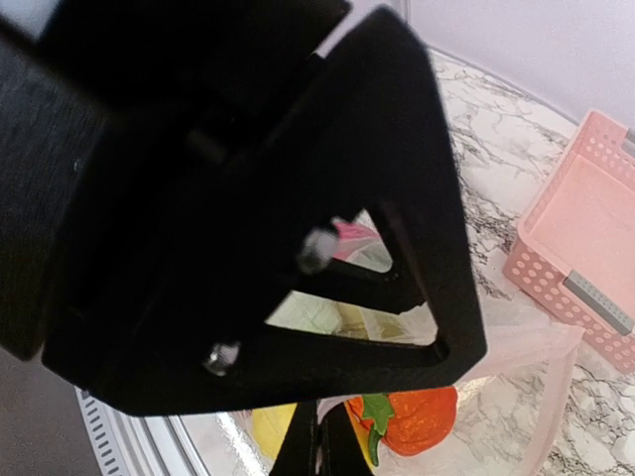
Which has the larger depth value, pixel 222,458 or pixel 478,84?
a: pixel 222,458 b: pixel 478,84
b
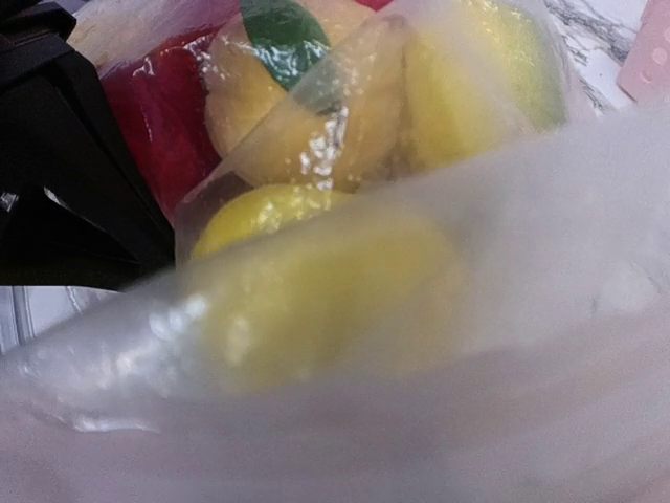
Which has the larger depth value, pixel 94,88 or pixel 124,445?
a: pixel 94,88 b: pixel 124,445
b
